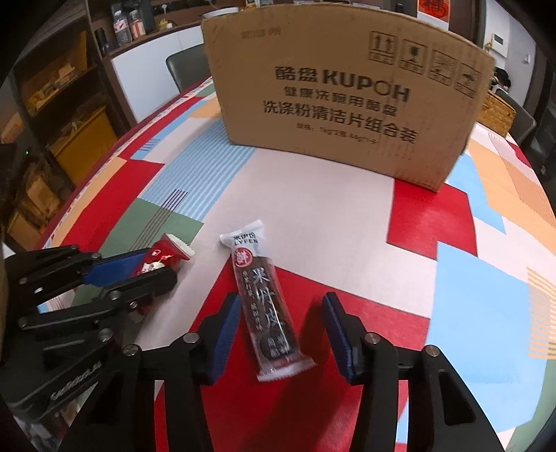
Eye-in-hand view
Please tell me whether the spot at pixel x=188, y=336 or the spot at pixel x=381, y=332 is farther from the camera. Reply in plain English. Ranking the spot at pixel x=188, y=336 and the spot at pixel x=381, y=332 by depth, the farther comes out as the spot at pixel x=381, y=332.
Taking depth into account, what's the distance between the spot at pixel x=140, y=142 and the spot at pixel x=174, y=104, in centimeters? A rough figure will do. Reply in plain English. The distance from the spot at pixel x=140, y=142 to the spot at pixel x=174, y=104 is 14 cm.
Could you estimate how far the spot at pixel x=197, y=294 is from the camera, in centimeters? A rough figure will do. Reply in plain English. The z-distance from the camera to the spot at pixel x=197, y=294 is 14 cm.
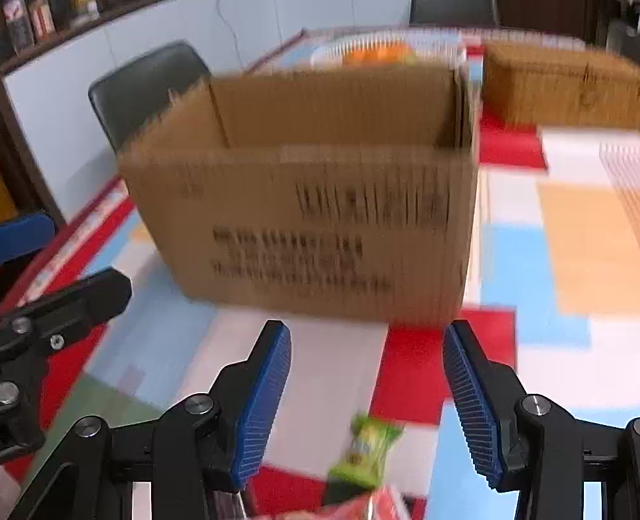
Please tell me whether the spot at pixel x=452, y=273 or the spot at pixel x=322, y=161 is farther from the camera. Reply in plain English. Ranking the spot at pixel x=452, y=273 and the spot at pixel x=322, y=161 by depth, the farther comes out as the spot at pixel x=452, y=273.
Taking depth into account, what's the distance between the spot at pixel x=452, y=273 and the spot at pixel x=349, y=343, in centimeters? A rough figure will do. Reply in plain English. The distance from the spot at pixel x=452, y=273 to the spot at pixel x=349, y=343 is 10 cm.
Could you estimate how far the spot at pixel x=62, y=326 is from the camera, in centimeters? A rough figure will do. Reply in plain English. The z-distance from the camera to the spot at pixel x=62, y=326 is 11 cm.
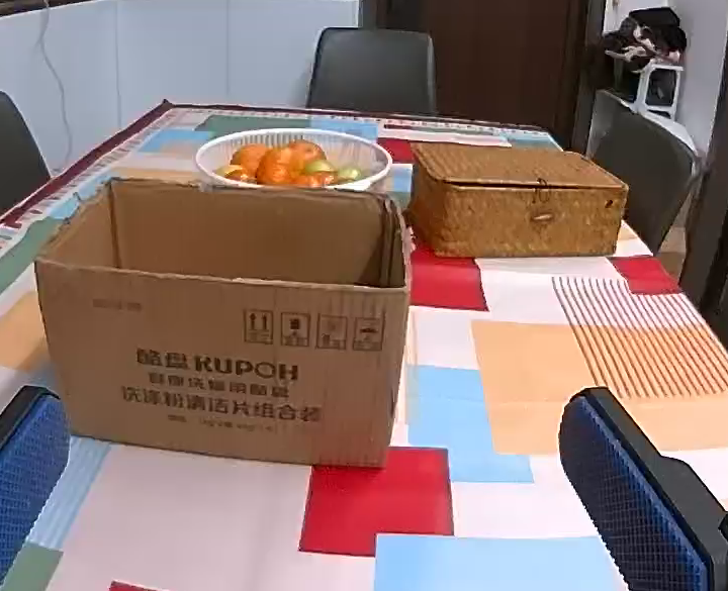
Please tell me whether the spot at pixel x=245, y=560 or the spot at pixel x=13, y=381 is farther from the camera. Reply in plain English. Ranking the spot at pixel x=245, y=560 and the spot at pixel x=13, y=381 by depth, the farther comes out as the spot at pixel x=13, y=381.
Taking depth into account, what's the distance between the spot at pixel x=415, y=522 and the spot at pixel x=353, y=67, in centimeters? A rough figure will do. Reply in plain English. The distance from the spot at pixel x=415, y=522 to the spot at pixel x=353, y=67 is 166 cm.
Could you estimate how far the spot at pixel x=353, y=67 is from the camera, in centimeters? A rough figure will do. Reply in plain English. The z-distance from the camera to the spot at pixel x=353, y=67 is 182 cm.
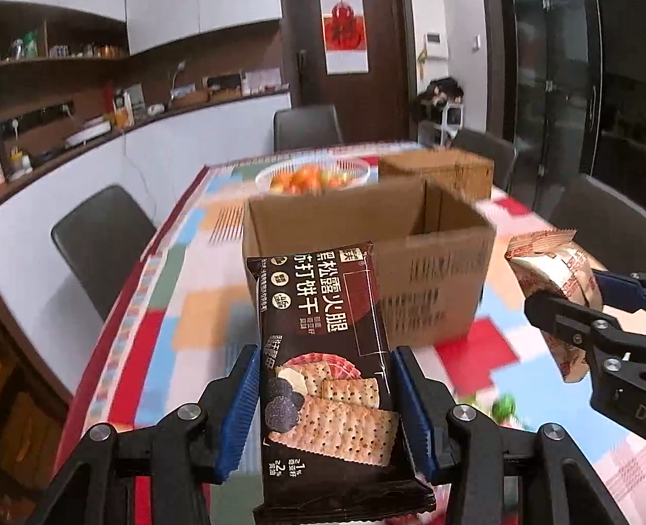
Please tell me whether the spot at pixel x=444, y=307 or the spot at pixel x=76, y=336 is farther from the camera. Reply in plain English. Ranking the spot at pixel x=444, y=307 and the spot at pixel x=76, y=336 by depth, the farther comes out as the spot at pixel x=76, y=336.
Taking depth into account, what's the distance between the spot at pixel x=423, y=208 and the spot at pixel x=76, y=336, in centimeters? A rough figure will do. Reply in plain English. The distance from the spot at pixel x=423, y=208 to the spot at pixel x=76, y=336 is 115 cm.
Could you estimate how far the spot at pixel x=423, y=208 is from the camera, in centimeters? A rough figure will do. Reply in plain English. The z-distance from the camera to the spot at pixel x=423, y=208 is 40 cm.
